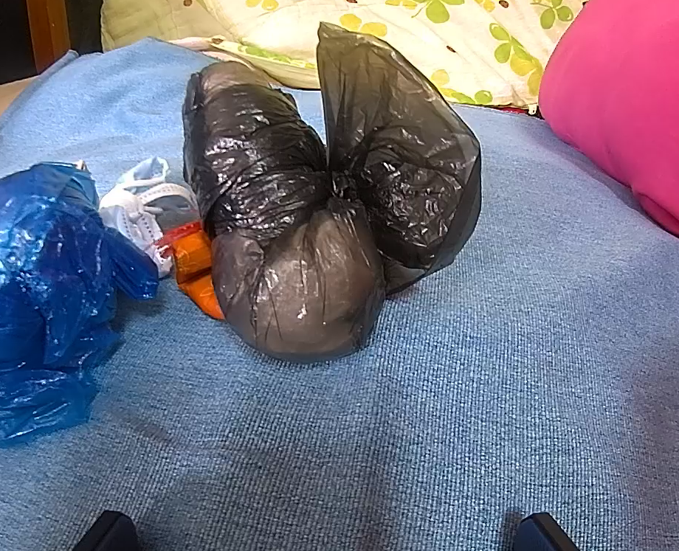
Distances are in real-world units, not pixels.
Kindly provide the distance between pixel (148, 216) and pixel (214, 314). No need to be exact. Answer in a sentence. The distance from pixel (148, 216) to pixel (214, 314) is 6 cm.
Give the depth of pixel (573, 336) relative to the camera. No need to be exact. Answer in a sentence. Pixel (573, 336) has a depth from the camera of 16 cm.
What depth would a depth sensor at the camera report for pixel (257, 413)? No need to be exact. Answer in a sentence. Along the camera's viewing axis, pixel (257, 413) is 13 cm out.
pixel (267, 54) or pixel (214, 314) nearer to camera
Answer in a sentence. Out of pixel (267, 54) and pixel (214, 314), closest to the camera is pixel (214, 314).
From the camera, how far is pixel (148, 216)? No need to be exact. Answer in a sentence. In camera coordinates, pixel (148, 216) has a depth of 18 cm.
Estimate depth: pixel (20, 219). No need to be exact. Answer in a sentence. Pixel (20, 219) has a depth from the camera of 11 cm.
